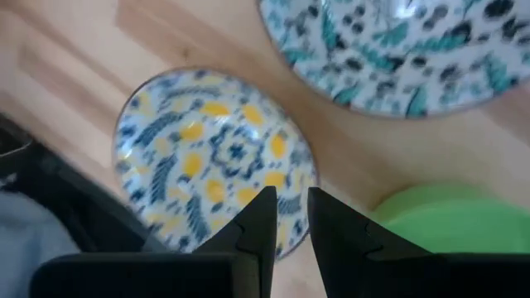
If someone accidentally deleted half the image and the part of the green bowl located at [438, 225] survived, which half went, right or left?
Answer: left
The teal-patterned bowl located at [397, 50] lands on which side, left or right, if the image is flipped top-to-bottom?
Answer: right
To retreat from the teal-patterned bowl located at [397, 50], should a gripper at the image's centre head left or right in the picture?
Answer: left
